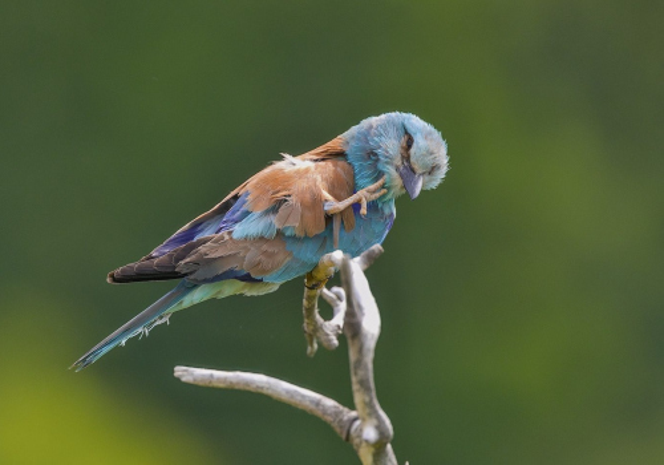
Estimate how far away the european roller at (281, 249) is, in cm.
690.7
